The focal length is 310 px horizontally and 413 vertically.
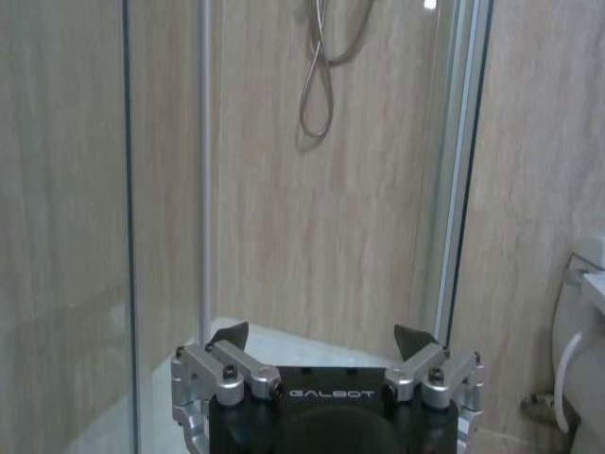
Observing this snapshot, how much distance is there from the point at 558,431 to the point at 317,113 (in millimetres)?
1137

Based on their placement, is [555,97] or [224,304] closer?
[555,97]

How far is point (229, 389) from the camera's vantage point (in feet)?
0.45

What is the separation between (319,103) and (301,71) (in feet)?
0.36

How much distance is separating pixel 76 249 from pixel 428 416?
2.563ft

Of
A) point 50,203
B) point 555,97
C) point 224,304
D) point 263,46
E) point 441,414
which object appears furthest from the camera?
point 224,304

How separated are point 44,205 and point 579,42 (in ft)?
4.64

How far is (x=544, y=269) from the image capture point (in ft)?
3.25

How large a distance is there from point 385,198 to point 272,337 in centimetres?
59.1

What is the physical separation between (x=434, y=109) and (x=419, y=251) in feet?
1.19

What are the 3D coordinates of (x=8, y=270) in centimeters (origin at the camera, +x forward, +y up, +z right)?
(56.4, -5.8, -54.9)

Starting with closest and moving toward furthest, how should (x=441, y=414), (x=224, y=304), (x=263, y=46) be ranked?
(x=441, y=414) < (x=263, y=46) < (x=224, y=304)

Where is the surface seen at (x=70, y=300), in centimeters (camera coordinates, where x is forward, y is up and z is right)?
(67.1, -11.7, -52.0)

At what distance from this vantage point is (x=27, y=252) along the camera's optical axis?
589 millimetres

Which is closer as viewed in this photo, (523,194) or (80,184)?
(80,184)

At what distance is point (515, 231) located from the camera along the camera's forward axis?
1.00 metres

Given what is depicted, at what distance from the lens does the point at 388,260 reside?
110.2cm

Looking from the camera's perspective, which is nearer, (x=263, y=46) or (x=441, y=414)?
(x=441, y=414)

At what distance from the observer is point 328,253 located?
114.9cm

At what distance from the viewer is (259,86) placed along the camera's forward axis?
1156 millimetres

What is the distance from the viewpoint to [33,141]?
22.79 inches

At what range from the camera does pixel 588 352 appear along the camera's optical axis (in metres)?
0.78

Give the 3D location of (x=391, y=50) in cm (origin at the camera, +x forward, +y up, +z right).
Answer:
(104.5, 45.1, 28.1)
